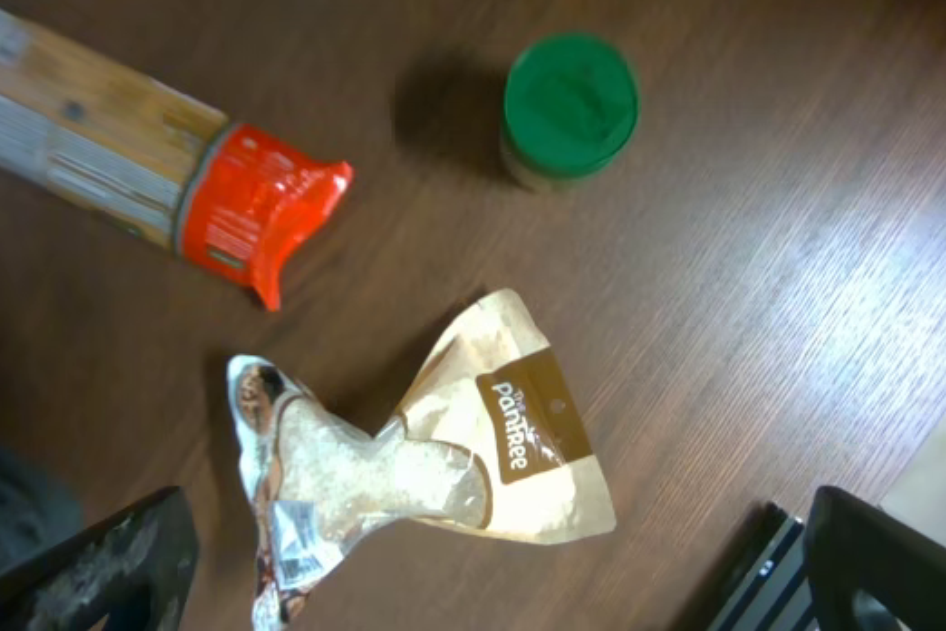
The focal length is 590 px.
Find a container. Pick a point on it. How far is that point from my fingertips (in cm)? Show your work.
Where the fingertips would meet: at (504, 519), depth ≈ 9.5 cm
Container: at (569, 95), depth ≈ 28.1 cm
Ahead = object depth - fingertip depth = 28.1 - 9.5 = 18.6 cm
Right of the fingertips ≈ 3.1 cm
Down from the fingertips ≈ -13.4 cm
Straight-line distance = √(ahead² + right² + down²) = √(18.6² + 3.1² + (-13.4)²) = 23.1 cm
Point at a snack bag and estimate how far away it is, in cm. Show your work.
Pixel: (477, 466)
Opposite edges: (247, 496), (572, 399)
Span in the image = √((572 - 247)² + (496 - 399)²) = 339 px
Real span ≈ 19.1 cm
Distance from the camera = focal length × real span / span in the image = 590 × 19.1 / 339 = 33.2 cm
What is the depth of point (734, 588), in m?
0.373
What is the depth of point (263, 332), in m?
0.365
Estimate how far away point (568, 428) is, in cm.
34.9
